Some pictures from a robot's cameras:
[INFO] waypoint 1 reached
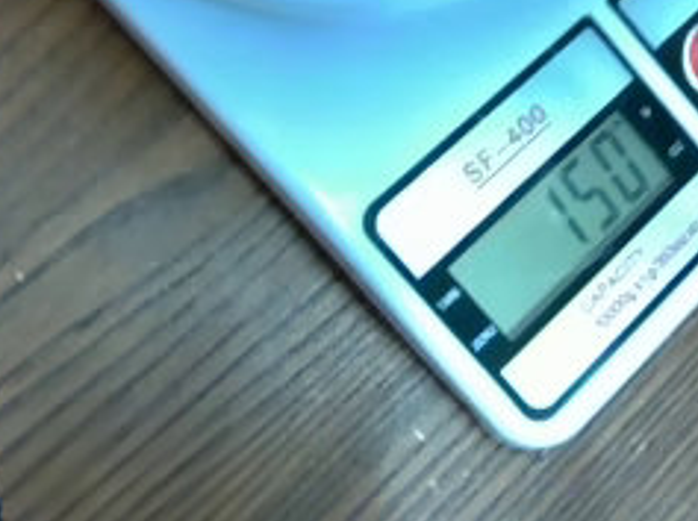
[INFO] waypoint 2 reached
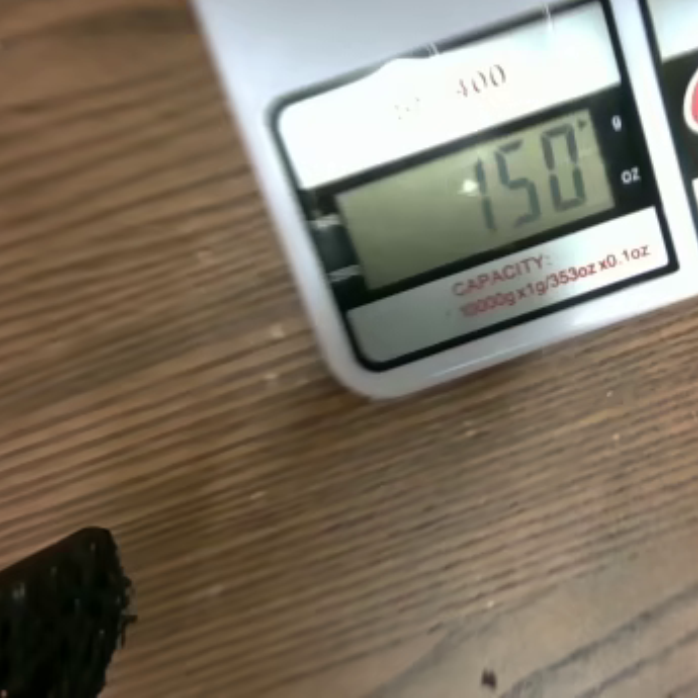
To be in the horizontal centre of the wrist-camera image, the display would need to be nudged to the left.
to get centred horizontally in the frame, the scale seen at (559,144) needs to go left.
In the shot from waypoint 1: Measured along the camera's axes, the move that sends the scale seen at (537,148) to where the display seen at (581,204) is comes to 0.01m to the right, 0.01m down and 0.00m forward.
